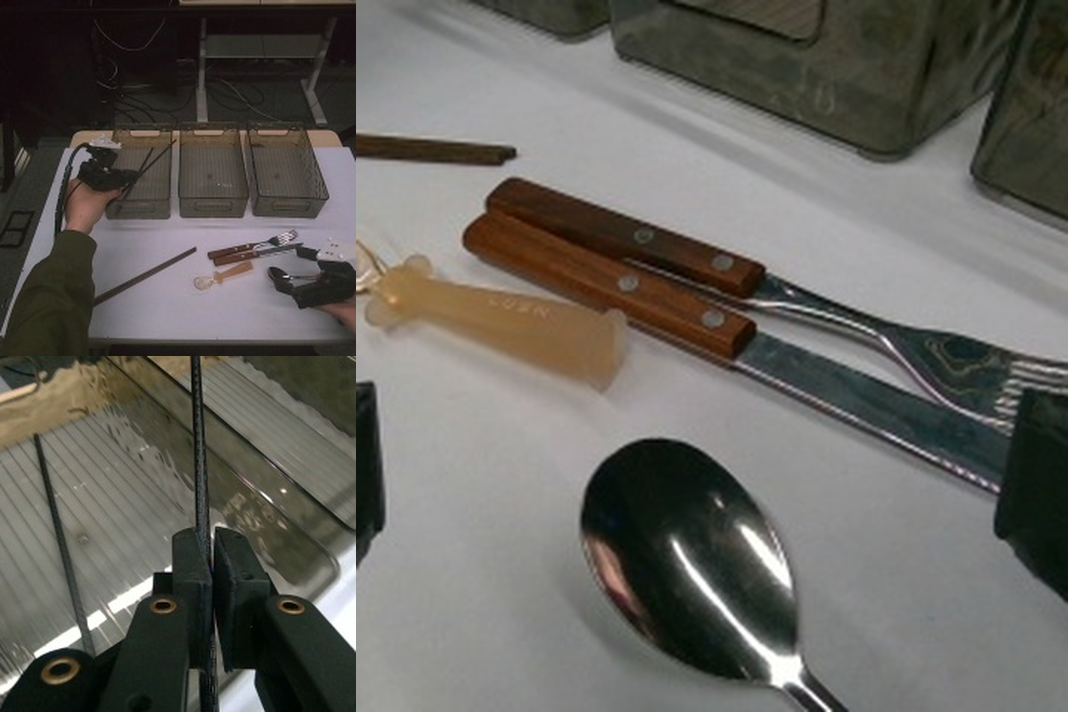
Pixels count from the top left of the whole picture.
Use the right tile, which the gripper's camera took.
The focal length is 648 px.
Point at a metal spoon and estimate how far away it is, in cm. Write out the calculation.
Location: (692, 568)
Endpoints: (654, 643), (779, 538)
Span in pixels = sqrt((779 - 654)^2 + (643 - 538)^2) = 163 px
Actual span: about 3.2 cm
Depth = focal length * actual span / span in pixels = 648 * 3.2 / 163 = 12.7 cm
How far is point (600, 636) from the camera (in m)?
0.127
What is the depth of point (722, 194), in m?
0.214
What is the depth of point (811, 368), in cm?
16.0
